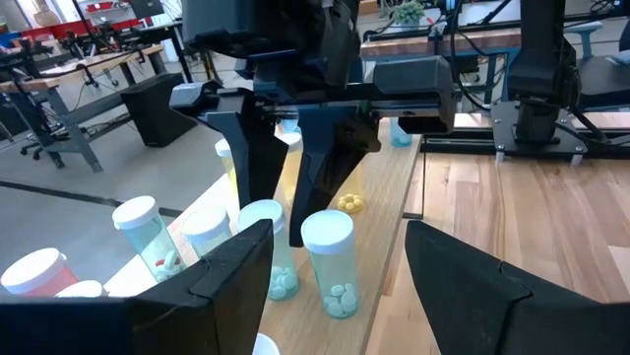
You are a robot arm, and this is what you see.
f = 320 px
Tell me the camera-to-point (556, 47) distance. around 45.4 centimetres
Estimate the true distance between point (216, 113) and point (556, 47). around 49.9 centimetres
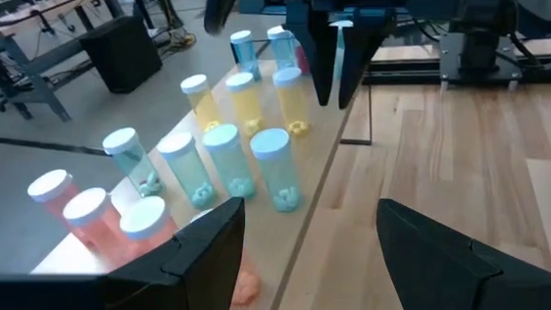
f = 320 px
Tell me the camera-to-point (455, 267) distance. around 6.5 centimetres
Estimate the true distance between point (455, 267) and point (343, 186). around 37.9 centimetres
